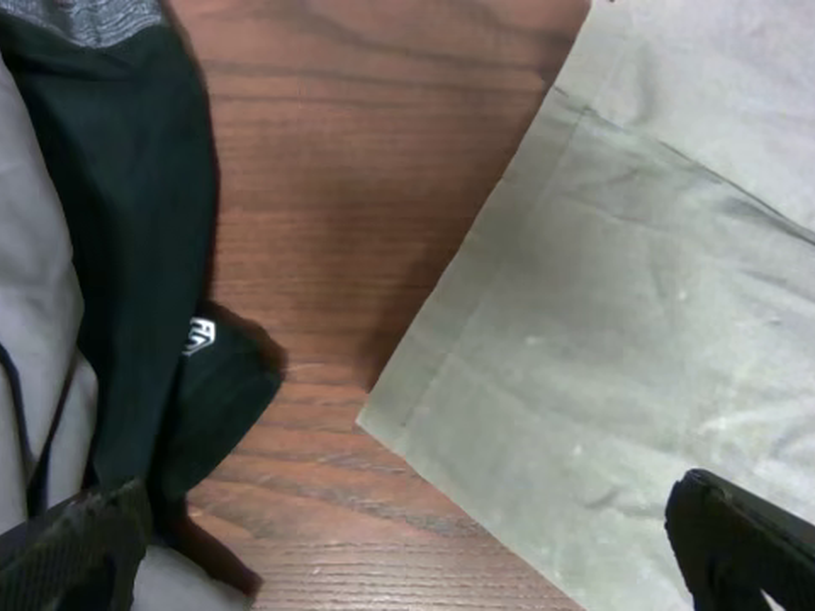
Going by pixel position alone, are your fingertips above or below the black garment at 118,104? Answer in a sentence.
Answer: The fingertips appear below the black garment at 118,104 in the picture.
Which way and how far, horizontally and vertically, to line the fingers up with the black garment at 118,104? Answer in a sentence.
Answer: For a straight-on approach to the black garment at 118,104, shift the end effector 5.0 inches left and 1.8 inches up.
